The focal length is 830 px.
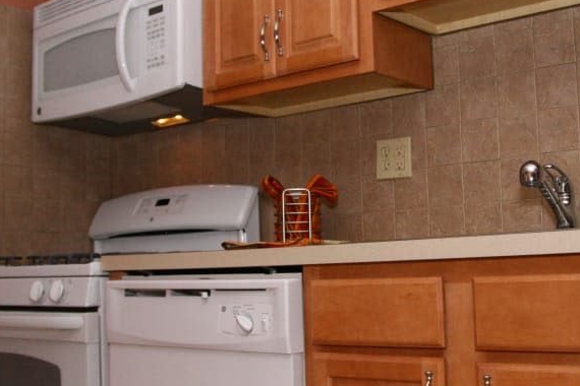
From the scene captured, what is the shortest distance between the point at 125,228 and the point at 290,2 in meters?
1.02

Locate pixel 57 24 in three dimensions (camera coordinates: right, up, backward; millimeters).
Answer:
(-770, 562, -2843)

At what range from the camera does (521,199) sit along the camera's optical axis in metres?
2.14

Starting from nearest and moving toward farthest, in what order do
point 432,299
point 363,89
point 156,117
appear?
1. point 432,299
2. point 363,89
3. point 156,117

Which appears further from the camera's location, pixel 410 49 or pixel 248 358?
pixel 410 49

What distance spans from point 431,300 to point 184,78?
115cm

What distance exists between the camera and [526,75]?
2151mm

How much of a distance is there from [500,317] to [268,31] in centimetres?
114

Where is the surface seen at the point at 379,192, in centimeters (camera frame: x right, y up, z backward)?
(26, 0, -244)

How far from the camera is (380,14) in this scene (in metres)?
2.13

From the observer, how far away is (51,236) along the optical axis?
3.00m

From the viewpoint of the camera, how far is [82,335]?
227 cm

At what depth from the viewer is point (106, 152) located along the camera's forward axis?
10.6 feet

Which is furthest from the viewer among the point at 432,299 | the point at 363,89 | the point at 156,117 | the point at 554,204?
the point at 156,117

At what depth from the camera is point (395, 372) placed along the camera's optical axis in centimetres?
168

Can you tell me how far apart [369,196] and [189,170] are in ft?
2.61

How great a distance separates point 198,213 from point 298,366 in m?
0.93

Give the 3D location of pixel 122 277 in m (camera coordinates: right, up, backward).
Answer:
(-0.44, -0.23, -2.28)

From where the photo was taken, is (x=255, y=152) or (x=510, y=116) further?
(x=255, y=152)

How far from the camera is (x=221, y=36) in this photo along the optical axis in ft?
8.08

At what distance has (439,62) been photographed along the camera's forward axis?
2.33 meters

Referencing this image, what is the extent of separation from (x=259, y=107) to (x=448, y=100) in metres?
0.64
